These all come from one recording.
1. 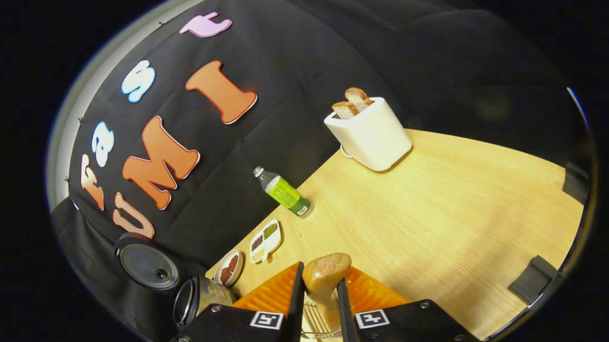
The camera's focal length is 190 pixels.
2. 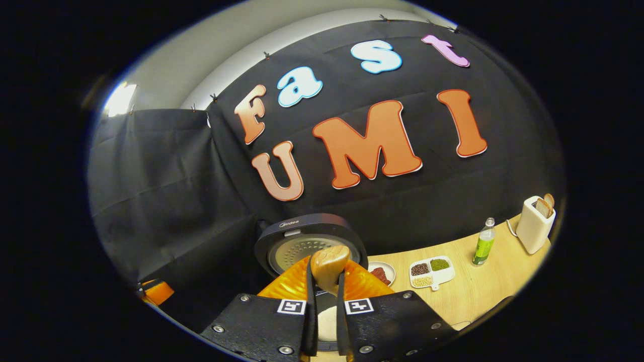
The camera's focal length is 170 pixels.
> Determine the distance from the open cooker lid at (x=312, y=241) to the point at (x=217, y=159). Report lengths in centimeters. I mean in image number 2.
99.6 cm
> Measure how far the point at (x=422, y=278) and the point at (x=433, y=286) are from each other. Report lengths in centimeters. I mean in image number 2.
6.4 cm
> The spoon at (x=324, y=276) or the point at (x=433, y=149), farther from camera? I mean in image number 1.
The point at (x=433, y=149)
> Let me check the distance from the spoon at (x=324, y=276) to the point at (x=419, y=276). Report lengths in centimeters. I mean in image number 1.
18.4 cm
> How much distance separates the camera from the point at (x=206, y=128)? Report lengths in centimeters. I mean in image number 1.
63.0 cm
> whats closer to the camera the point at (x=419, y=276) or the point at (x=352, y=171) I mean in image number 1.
The point at (x=419, y=276)
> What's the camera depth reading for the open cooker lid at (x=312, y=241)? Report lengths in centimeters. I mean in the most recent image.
28.3 cm
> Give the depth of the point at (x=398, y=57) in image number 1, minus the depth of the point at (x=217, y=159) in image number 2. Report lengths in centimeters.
-41.4 cm
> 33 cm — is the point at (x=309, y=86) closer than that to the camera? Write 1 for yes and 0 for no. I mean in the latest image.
0
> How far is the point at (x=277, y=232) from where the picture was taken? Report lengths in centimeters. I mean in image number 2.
26.1 cm
